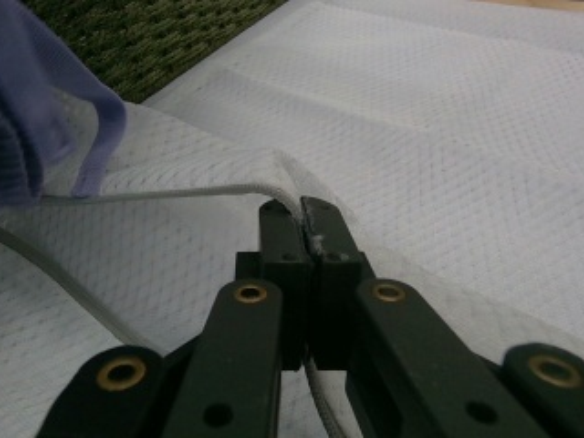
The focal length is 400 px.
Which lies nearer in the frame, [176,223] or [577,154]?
[176,223]

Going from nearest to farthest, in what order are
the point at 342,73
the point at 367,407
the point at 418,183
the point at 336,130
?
the point at 367,407 → the point at 418,183 → the point at 336,130 → the point at 342,73

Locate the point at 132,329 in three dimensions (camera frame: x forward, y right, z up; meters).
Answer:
(0.164, -0.068, -0.047)

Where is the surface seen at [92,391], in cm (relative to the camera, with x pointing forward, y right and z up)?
(5.2, -2.7, -2.3)

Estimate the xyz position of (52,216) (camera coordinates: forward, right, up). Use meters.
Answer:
(0.191, -0.119, 0.001)

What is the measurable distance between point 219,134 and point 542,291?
0.192 meters

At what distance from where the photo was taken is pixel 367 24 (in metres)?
0.342

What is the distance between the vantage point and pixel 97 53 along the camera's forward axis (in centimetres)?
24.9

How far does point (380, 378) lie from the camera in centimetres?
6.7

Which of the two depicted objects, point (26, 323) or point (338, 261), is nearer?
point (338, 261)

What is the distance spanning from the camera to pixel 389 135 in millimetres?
237

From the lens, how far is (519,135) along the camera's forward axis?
228 mm

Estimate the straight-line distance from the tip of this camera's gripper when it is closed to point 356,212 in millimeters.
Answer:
92

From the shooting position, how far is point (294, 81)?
0.289m

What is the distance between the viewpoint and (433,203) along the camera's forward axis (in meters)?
0.199

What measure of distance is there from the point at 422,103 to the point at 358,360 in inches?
8.63

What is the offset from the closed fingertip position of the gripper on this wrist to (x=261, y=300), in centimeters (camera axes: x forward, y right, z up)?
(-4.2, -0.9, -0.8)

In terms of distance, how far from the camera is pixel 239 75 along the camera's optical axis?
0.302 m

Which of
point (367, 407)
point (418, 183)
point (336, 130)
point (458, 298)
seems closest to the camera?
point (367, 407)

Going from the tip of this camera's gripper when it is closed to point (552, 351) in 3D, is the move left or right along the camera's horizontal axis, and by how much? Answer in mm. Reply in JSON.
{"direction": "right", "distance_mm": 35}

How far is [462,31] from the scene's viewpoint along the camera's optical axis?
1.036ft

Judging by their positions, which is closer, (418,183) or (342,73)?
(418,183)

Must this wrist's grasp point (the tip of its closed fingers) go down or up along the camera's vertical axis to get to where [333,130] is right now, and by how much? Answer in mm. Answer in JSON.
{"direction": "up", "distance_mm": 61}

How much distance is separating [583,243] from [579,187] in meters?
0.037

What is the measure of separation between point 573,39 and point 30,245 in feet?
1.228

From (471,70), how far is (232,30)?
0.199 m

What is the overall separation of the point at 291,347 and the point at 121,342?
4.31 inches
